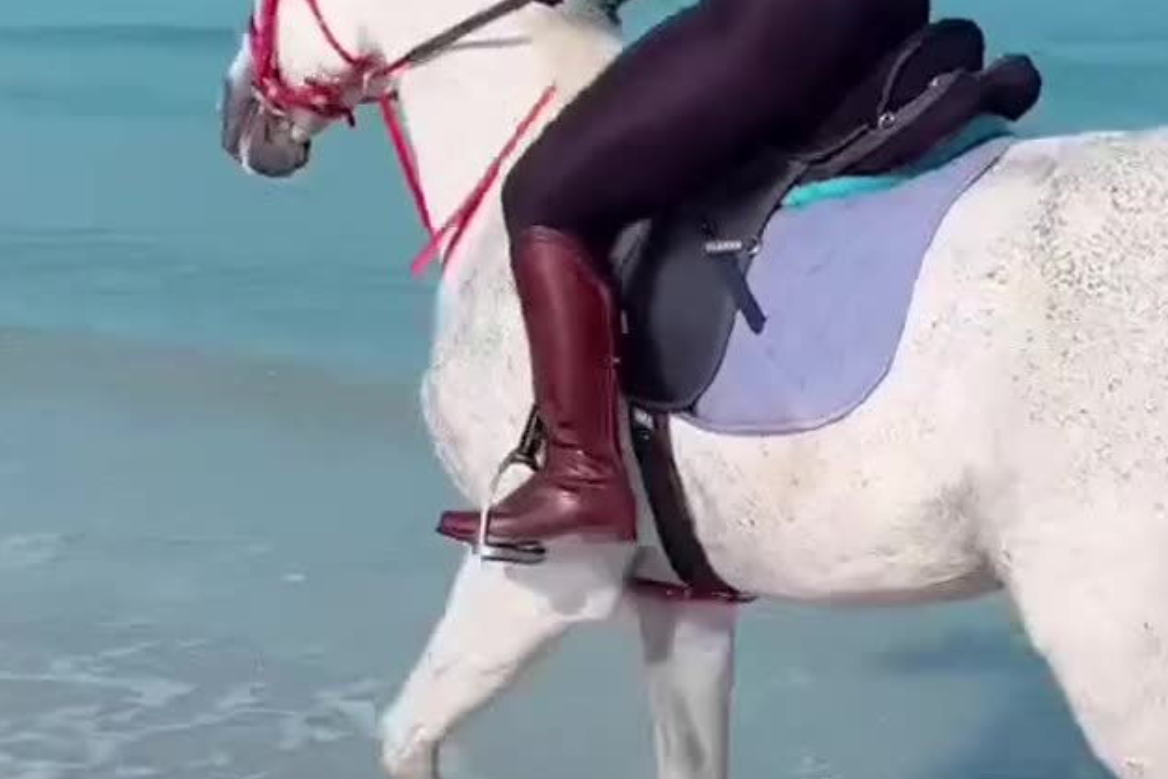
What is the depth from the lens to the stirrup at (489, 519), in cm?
456.6
